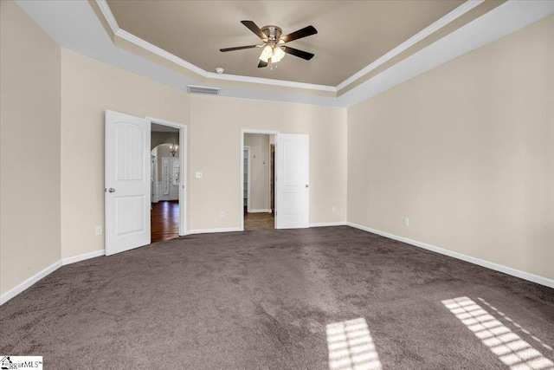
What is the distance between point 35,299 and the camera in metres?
2.40

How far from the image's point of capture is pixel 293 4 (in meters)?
2.94

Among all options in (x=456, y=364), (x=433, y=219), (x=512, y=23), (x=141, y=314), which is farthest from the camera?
(x=433, y=219)

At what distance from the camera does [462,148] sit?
11.7ft

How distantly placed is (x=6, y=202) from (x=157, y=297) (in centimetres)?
163

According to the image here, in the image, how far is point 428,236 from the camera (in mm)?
4094

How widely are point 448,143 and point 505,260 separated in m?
1.64

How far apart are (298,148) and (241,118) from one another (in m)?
1.40

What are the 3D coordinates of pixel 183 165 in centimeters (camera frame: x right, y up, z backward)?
(-180, 37, -506)

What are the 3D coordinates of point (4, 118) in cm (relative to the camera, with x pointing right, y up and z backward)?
(-248, 61, -240)

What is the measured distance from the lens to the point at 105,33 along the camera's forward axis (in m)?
3.06

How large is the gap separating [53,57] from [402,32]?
4.36 meters

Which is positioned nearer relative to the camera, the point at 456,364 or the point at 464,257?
the point at 456,364

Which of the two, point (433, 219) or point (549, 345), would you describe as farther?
point (433, 219)

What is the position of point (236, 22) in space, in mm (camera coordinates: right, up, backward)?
(-500, 2022, -3275)

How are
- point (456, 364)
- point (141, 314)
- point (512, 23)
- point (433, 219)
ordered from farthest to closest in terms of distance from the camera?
point (433, 219)
point (512, 23)
point (141, 314)
point (456, 364)

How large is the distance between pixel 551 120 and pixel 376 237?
9.46ft

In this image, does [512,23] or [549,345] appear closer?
[549,345]

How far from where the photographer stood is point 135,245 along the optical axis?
165 inches

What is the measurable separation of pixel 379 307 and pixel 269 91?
166 inches

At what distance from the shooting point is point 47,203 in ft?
9.98

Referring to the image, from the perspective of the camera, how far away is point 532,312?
217 cm

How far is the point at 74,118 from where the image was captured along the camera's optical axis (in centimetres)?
347
